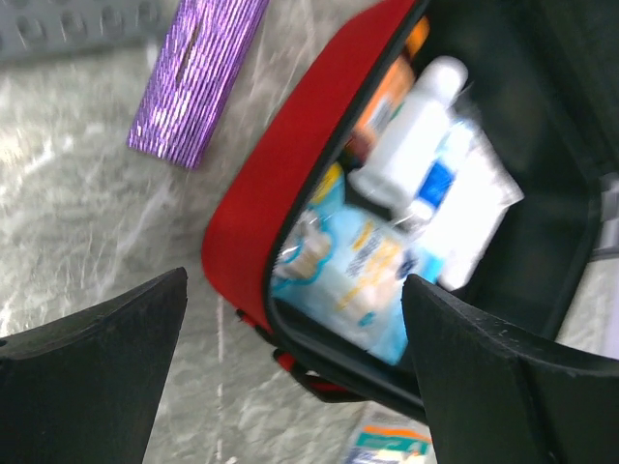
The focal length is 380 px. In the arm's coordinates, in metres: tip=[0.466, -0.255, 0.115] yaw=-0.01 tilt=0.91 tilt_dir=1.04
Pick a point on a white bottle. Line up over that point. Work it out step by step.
White bottle: pixel (400, 159)
Going straight down, the gripper lands at: (213, 246)
Error right in the image ≈ 0.102 m
Error up in the image ≈ 0.054 m
Image right, in the arm's axes = (cos(yaw), sin(yaw)) = (cos(-0.01), sin(-0.01)) = (1.000, -0.010)
Image up, in the arm's axes = (-sin(yaw), cos(yaw)) = (0.010, 1.000)
Move = error right × image right + error up × image up = 0.102 × (1.000, -0.010) + 0.054 × (0.010, 1.000) = (0.103, 0.053) m
Target = tip + move = (0.466, -0.255) + (0.103, 0.053) = (0.569, -0.202) m
Distance to move = √(0.103² + 0.053²) = 0.116 m
Lined up already (within 0.02 m)? 0.116 ≥ 0.02, so no
